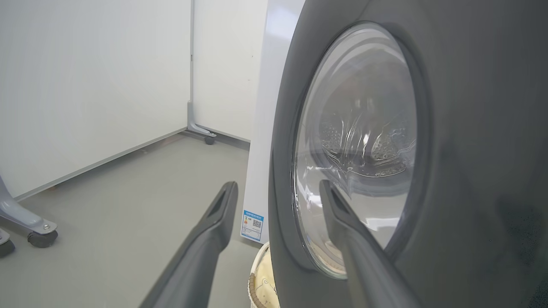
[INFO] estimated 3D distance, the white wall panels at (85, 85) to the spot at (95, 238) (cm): 56.2
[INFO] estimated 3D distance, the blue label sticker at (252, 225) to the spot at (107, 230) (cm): 45.7
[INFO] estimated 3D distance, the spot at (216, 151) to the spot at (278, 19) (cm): 96.8
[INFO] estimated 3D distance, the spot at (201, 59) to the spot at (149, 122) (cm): 44.1
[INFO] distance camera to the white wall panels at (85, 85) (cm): 74.5
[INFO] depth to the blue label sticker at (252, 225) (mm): 636
